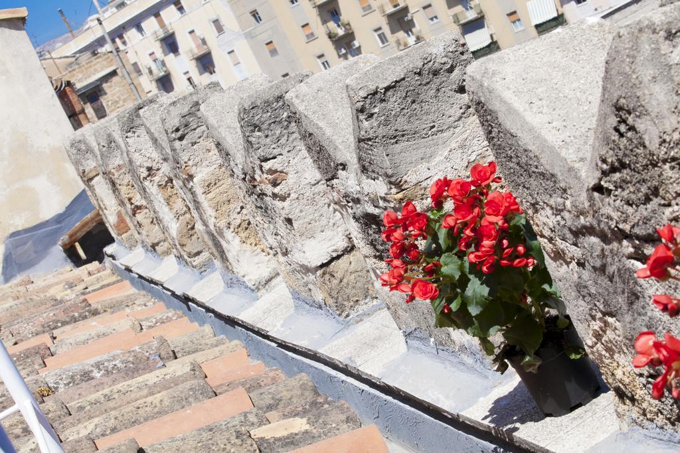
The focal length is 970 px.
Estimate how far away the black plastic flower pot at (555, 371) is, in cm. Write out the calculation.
Edges: (545, 333), (590, 401)
Actual size ~ 22.5 cm
Apparent size = sqrt((590 - 545)**2 + (401 - 333)**2) = 82 px
Depth = focal length * actual size / apparent size = 970 * 22.5 / 82 = 266.2 cm
